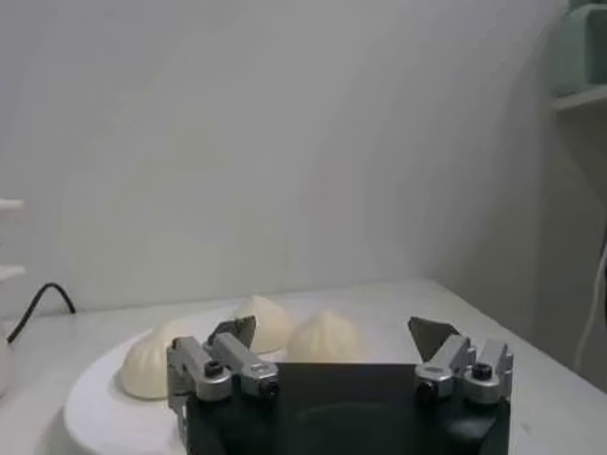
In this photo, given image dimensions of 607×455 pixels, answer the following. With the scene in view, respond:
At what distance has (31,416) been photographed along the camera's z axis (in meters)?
0.373

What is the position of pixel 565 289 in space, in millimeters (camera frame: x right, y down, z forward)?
(502, 119, 755)

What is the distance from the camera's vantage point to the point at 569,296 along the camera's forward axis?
75.8cm

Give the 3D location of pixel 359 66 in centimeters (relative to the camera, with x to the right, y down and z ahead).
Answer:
(9.0, -25.9, 64.8)

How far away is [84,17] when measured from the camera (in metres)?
0.589

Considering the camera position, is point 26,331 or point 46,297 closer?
point 26,331

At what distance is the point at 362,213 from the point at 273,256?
0.167 meters

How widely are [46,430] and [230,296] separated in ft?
1.161

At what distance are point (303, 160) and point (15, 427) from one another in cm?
48.7

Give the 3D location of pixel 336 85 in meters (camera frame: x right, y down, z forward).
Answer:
(0.054, -0.227, 0.649)

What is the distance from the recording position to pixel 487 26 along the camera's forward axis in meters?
0.662

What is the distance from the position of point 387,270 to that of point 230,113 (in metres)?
0.371

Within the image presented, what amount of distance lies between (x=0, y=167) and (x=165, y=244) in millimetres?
266

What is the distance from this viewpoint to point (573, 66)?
0.670 m

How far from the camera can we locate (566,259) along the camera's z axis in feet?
2.442

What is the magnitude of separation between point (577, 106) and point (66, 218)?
866 mm

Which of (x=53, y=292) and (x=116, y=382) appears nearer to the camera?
(x=116, y=382)

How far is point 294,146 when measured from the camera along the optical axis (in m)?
0.656

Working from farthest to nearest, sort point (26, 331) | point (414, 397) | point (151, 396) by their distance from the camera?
point (26, 331), point (151, 396), point (414, 397)

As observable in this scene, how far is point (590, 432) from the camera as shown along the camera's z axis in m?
0.291

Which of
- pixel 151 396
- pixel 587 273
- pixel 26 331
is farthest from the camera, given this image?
pixel 587 273

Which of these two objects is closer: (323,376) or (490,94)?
(323,376)

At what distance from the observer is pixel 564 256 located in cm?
74.3
